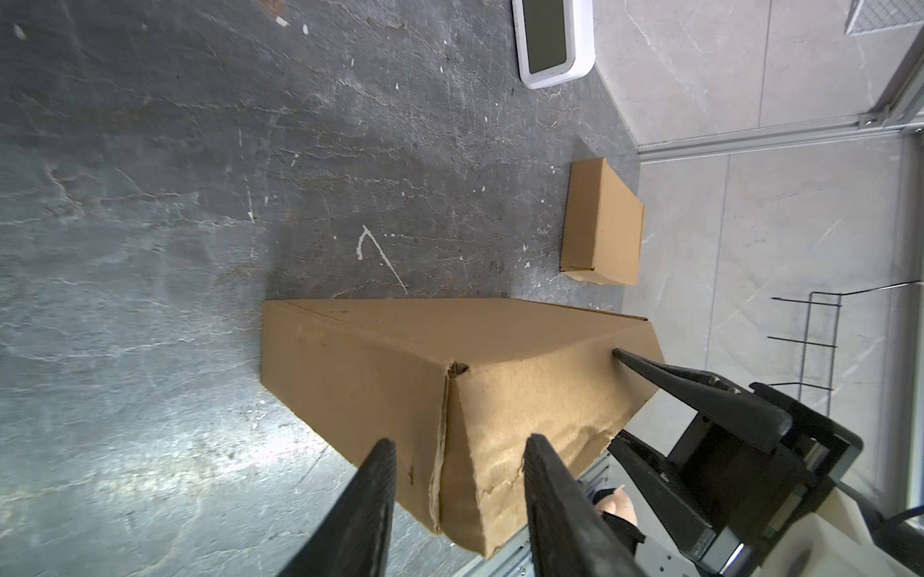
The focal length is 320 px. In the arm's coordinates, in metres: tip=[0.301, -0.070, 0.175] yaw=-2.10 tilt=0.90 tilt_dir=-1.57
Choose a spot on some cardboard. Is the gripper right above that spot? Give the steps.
Cardboard: pixel (447, 375)
Going straight down, the gripper lands at: (387, 419)
Gap right in the picture ≈ 0.007 m
Gap up in the picture ≈ 0.018 m
Picture right, in the arm's axes = (cos(yaw), sin(yaw)) = (cos(-2.10), sin(-2.10)) = (-0.505, -0.863)
Picture up, in the arm's axes = (-sin(yaw), cos(yaw)) = (0.863, -0.505)
Move = gap right * picture right + gap up * picture up = 0.007 * (-0.505, -0.863) + 0.018 * (0.863, -0.505) = (0.012, -0.015) m
Target = tip + move = (0.301, -0.070) + (0.012, -0.015) = (0.313, -0.085) m
Length of the move = sqrt(0.012^2 + (-0.015)^2) = 0.019 m
Lined up (within 0.02 m)? 0.019 < 0.02, so yes
